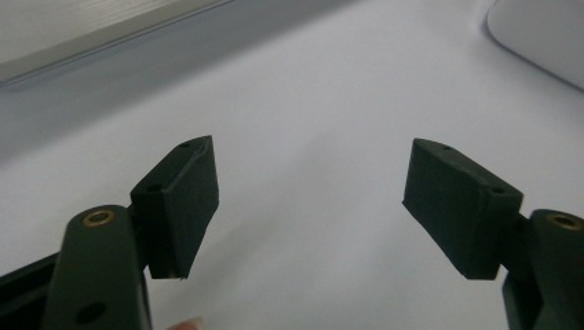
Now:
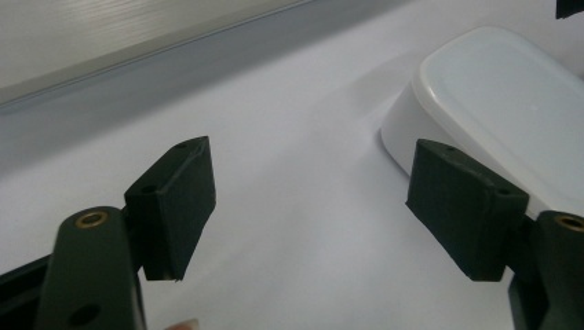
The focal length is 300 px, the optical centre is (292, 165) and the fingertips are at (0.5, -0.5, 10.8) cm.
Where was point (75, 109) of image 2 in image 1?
[83, 86]
